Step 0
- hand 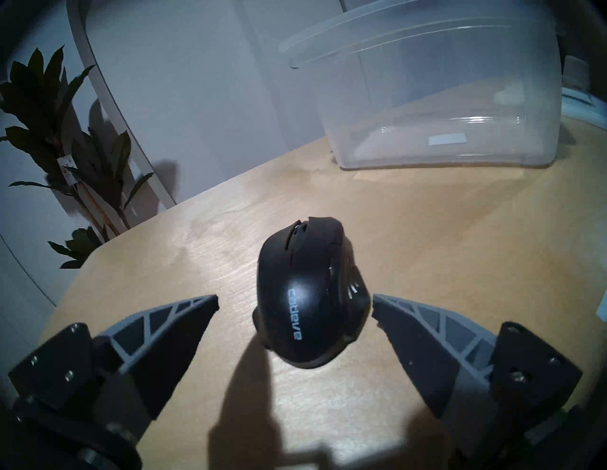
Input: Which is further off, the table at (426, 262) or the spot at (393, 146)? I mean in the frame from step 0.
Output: The spot at (393, 146)
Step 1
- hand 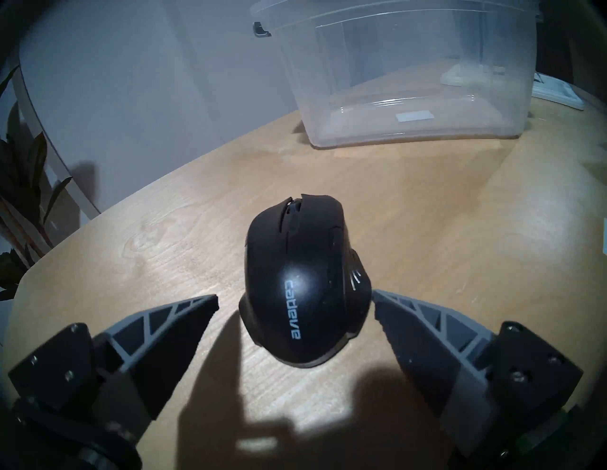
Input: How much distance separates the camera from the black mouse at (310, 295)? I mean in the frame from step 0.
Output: 0.114 meters
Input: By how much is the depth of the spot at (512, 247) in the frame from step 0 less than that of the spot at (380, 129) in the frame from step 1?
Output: 0.115 meters
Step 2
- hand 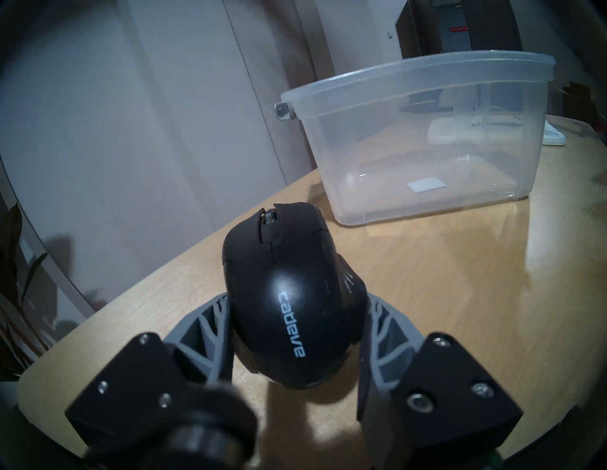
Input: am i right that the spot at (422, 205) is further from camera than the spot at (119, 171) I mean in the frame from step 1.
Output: No
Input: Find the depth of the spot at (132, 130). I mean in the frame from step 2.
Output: 1.008 meters
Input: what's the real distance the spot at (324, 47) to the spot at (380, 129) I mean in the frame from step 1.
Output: 0.101 meters
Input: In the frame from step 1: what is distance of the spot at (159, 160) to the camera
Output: 1.174 meters
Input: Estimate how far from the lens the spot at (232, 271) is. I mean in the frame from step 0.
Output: 0.210 meters
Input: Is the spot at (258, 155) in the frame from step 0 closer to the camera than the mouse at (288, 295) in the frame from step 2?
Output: No
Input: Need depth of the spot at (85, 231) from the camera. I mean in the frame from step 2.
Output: 0.947 meters
